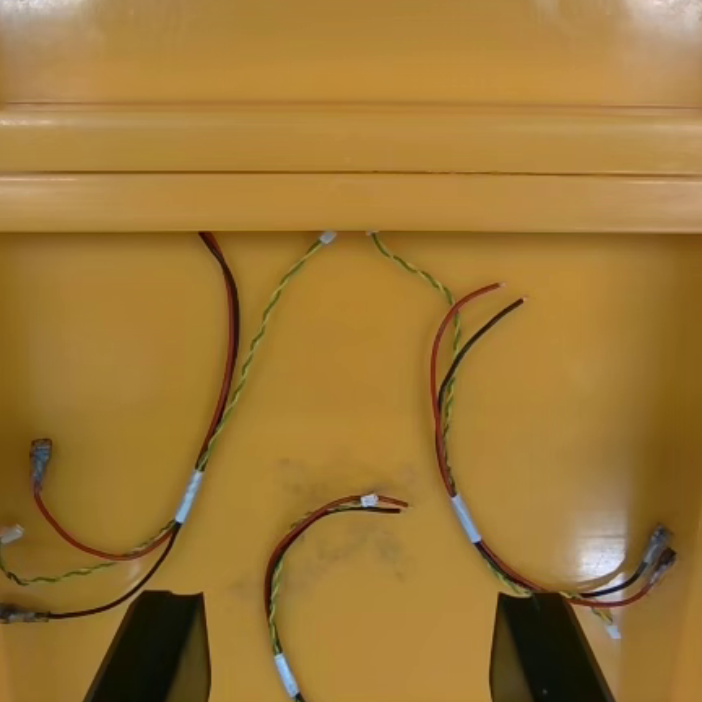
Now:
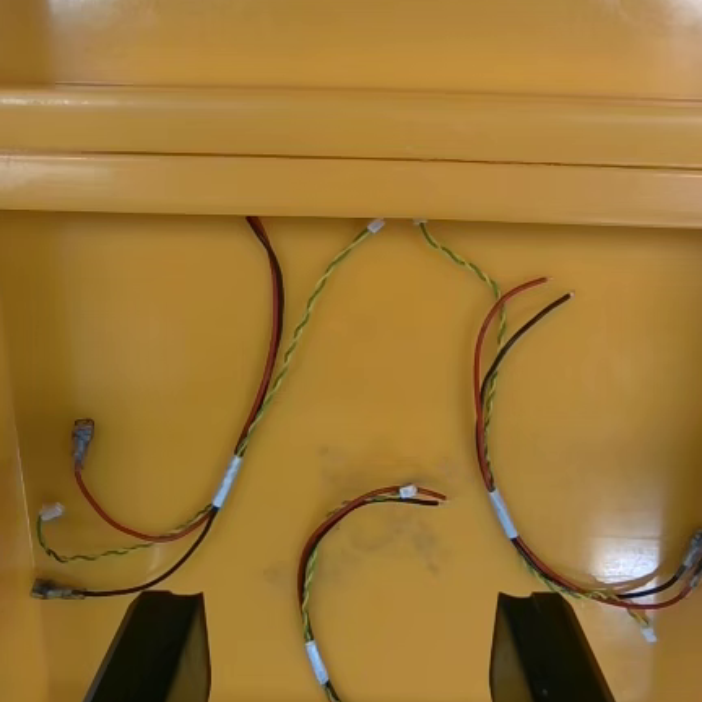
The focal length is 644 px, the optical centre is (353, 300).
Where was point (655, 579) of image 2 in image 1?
[618, 577]
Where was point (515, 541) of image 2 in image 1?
[479, 545]
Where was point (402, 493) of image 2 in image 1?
[363, 501]
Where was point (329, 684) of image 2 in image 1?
[299, 697]
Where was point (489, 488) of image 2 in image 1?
[451, 493]
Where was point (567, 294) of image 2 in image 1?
[520, 299]
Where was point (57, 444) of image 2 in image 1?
[15, 465]
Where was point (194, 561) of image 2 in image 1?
[158, 578]
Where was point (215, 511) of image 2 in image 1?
[178, 526]
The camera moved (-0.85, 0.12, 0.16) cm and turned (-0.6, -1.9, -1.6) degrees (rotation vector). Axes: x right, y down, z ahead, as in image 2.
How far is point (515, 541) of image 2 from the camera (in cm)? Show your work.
Same point in image 1: (479, 545)
Lens distortion: small
Corrected for the turn = (479, 545) rotated by (0.6, 1.9, 1.6) degrees = (494, 543)
Disparity in x = 494 - 515 = -21 px
Pixels from centre = 494 - 353 = 141 px
Depth = (focal length * move right - pixels from centre * move ahead) / disparity = (644 * (-0.85) - 141 * 0.16) / (-21) = (-547.4 - 22.56) / (-21) = -569.96 / (-21) = 27.1 cm
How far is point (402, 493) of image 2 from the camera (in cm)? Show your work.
Same point in image 1: (363, 501)
Lens distortion: small
Corrected for the turn = (363, 501) rotated by (0.6, 1.9, 1.6) degrees = (379, 494)
Disparity in x = 379 - 402 = -23 px
Pixels from centre = 379 - 353 = 26 px
Depth = (focal length * move right - pixels from centre * move ahead) / disparity = (644 * (-0.85) - 26 * 0.16) / (-23) = (-547.4 - 4.16) / (-23) = -551.56 / (-23) = 24.0 cm
